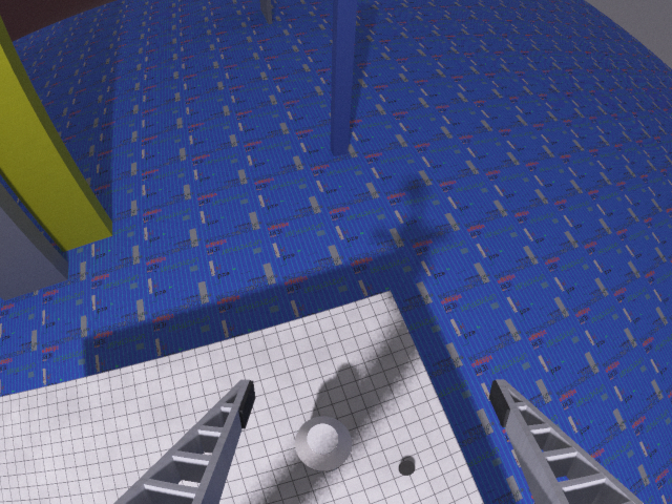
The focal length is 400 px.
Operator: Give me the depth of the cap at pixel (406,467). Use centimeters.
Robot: I'd estimate 47.7 cm.
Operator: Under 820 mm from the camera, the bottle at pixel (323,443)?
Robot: yep
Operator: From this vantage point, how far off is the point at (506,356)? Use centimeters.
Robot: 141.2 cm, roughly.
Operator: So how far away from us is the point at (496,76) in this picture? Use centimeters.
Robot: Maybe 243.1 cm.
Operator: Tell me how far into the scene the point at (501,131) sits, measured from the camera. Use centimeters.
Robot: Roughly 210.2 cm from the viewpoint.
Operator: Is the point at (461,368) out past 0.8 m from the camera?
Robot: yep
